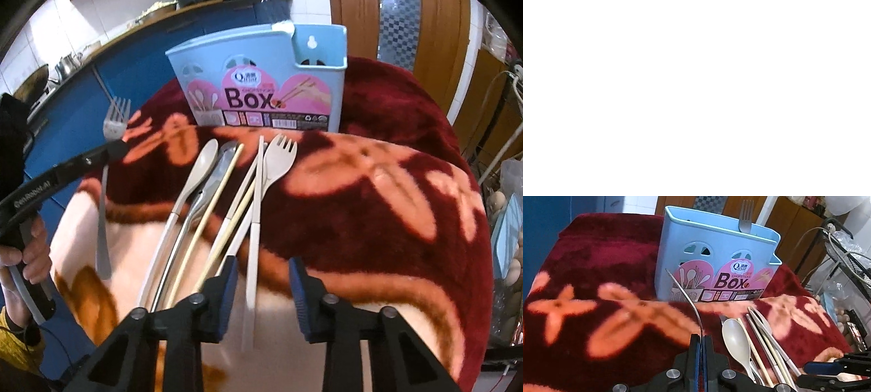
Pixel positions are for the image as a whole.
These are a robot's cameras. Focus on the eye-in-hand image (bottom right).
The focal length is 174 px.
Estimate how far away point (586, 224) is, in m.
0.32
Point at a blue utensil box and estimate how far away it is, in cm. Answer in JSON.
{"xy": [715, 259], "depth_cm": 20.5}
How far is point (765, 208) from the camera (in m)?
1.31
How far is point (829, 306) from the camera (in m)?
0.47
